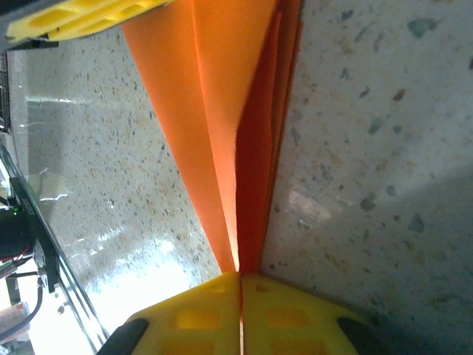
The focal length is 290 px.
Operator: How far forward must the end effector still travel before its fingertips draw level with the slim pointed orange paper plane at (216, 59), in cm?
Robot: 2.0 cm
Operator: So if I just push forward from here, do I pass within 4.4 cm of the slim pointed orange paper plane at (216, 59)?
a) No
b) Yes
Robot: a
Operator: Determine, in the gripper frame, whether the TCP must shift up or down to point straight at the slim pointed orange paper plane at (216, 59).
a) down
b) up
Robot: b
